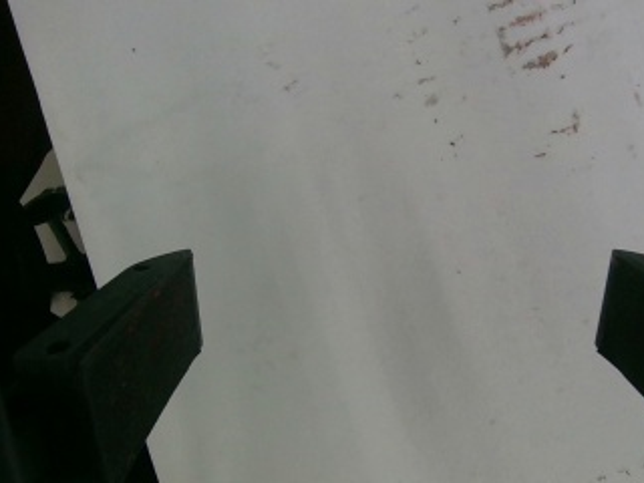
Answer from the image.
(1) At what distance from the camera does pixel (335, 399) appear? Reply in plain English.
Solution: The scene depth at pixel (335, 399) is 8.3 inches.
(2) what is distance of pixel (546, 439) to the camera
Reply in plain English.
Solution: The picture puts pixel (546, 439) at a depth of 7.8 inches.
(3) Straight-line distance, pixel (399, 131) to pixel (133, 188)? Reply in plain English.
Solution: The Euclidean distance from pixel (399, 131) to pixel (133, 188) measures 5.3 inches.
